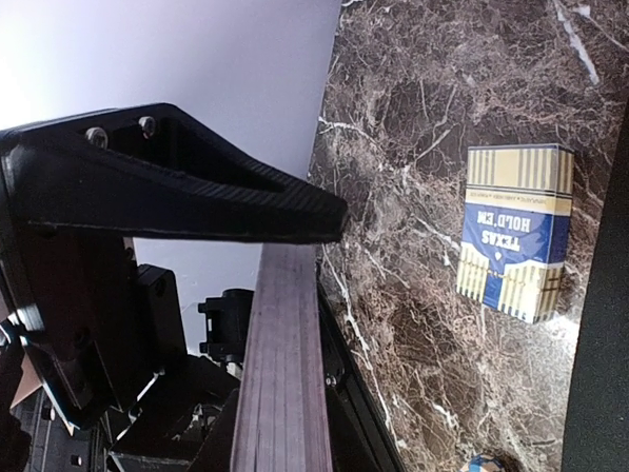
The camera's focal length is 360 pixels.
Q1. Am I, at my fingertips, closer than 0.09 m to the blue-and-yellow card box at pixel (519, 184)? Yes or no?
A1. No.

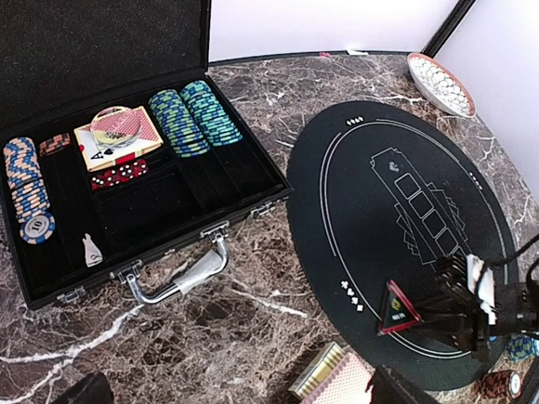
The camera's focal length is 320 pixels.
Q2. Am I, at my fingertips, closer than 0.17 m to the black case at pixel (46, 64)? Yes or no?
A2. No.

